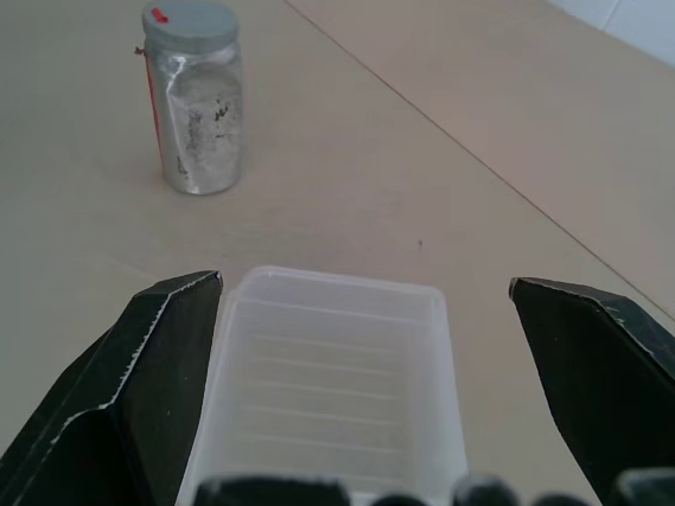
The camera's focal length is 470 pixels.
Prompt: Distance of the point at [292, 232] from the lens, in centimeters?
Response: Somewhere near 31.3 cm.

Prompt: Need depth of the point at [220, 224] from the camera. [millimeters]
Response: About 308 mm from the camera.

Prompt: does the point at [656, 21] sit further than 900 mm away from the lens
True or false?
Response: false

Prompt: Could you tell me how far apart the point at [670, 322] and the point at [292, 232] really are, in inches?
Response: ~10.0 in

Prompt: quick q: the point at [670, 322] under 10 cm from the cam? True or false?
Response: false

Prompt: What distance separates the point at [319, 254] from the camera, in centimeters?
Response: The point at [319, 254] sits about 30.3 cm away.

